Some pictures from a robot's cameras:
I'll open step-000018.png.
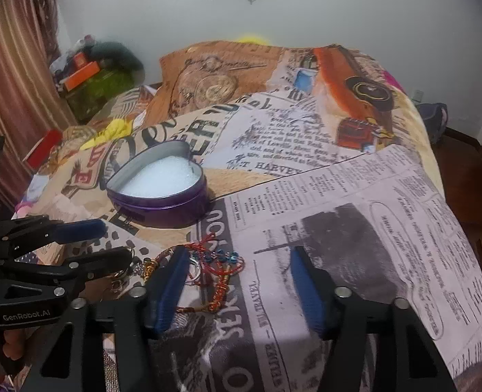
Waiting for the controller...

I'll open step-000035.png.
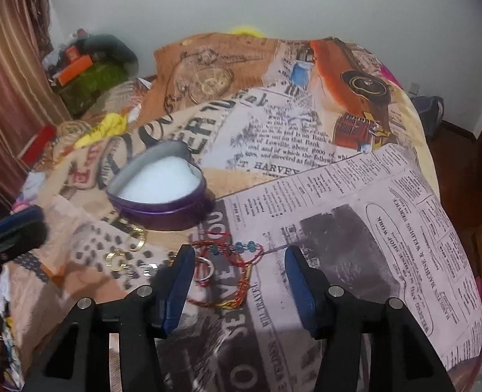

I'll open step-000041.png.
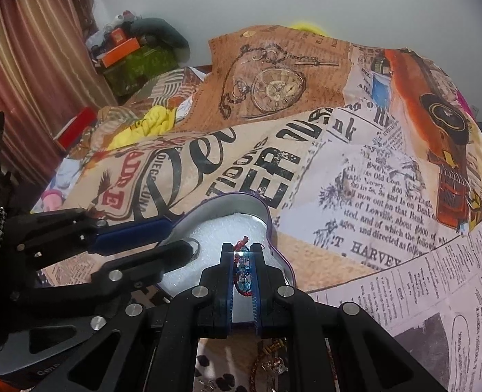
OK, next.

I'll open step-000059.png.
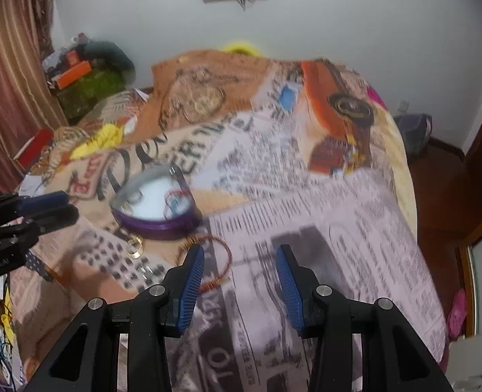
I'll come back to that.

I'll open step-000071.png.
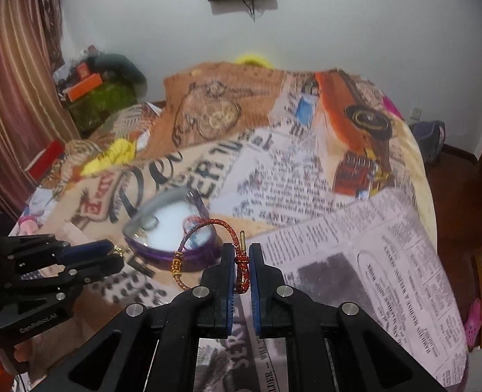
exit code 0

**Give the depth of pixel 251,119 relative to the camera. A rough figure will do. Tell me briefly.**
The image puts pixel 251,119 at a depth of 49 centimetres.

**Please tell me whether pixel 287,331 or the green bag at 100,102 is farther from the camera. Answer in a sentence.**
When pixel 287,331 and the green bag at 100,102 are compared by camera distance, the farther is the green bag at 100,102.

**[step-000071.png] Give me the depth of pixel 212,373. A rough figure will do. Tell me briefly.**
Measured from the camera, pixel 212,373 is 11 centimetres away.

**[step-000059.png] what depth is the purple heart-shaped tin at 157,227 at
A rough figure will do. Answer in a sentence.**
From where the picture was taken, the purple heart-shaped tin at 157,227 is about 20 centimetres away.

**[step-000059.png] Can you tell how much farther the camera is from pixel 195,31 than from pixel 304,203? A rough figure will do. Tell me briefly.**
Relative to pixel 304,203, pixel 195,31 is further back by 85 centimetres.

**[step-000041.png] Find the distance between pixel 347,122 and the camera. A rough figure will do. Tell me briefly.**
Pixel 347,122 has a depth from the camera of 26 centimetres.

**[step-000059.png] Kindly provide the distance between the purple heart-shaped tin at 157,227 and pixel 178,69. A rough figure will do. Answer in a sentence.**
The Euclidean distance from the purple heart-shaped tin at 157,227 to pixel 178,69 measures 58 centimetres.

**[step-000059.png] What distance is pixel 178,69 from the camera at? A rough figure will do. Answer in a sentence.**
From where the picture was taken, pixel 178,69 is about 57 centimetres away.

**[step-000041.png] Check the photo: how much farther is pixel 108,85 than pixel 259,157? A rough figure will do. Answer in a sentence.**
Seen from the camera, pixel 108,85 lies further off than pixel 259,157 by about 114 centimetres.

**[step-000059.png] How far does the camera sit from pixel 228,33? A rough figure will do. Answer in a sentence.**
By my estimate, pixel 228,33 is 109 centimetres from the camera.

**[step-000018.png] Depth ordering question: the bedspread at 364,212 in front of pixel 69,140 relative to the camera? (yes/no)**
Yes.

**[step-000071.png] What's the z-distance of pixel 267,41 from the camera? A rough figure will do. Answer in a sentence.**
Relative to the camera, pixel 267,41 sits at a depth of 107 centimetres.

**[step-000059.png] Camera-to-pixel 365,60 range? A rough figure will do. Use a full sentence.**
The distance between the camera and pixel 365,60 comes out to 100 centimetres.

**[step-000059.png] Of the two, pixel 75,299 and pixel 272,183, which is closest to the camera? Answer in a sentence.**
For pixel 75,299 versus pixel 272,183, closer to the camera is pixel 75,299.

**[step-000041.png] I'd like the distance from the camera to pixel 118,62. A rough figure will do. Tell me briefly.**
From the lens, pixel 118,62 is about 108 centimetres away.

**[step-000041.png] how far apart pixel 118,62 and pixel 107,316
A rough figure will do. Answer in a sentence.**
Measured in 3D, the distance from pixel 118,62 to pixel 107,316 is 163 centimetres.

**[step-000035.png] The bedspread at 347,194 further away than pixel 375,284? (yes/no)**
Yes.

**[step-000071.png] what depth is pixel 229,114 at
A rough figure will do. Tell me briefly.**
Along the camera's viewing axis, pixel 229,114 is 55 centimetres out.

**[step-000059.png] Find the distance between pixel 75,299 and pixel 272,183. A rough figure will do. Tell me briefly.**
The distance separating pixel 75,299 and pixel 272,183 is roughly 27 centimetres.

